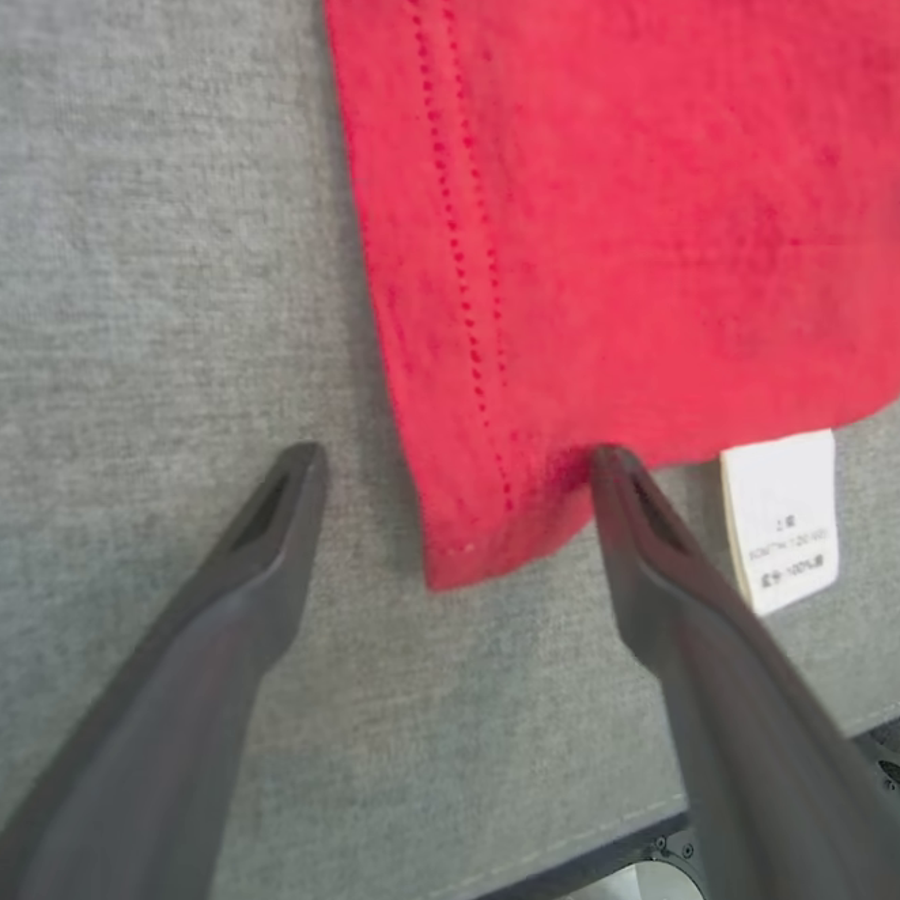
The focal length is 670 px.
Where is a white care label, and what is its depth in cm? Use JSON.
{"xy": [783, 518], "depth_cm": 12.8}
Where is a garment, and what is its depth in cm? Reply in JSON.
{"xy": [725, 205], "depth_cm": 11.3}
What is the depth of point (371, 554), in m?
0.102
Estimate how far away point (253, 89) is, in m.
0.093
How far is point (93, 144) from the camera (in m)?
0.085
